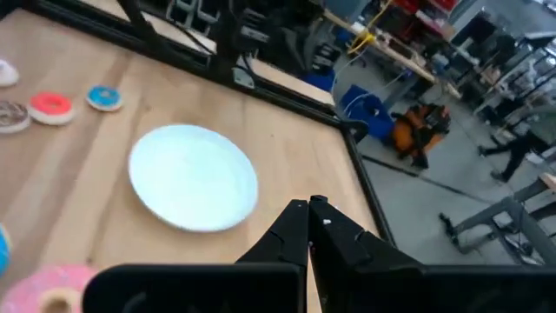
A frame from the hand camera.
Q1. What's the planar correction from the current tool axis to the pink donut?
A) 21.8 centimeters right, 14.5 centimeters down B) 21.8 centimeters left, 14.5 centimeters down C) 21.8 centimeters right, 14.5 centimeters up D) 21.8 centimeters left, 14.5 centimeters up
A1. B)

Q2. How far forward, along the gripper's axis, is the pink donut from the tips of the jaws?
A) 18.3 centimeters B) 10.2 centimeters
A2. B)

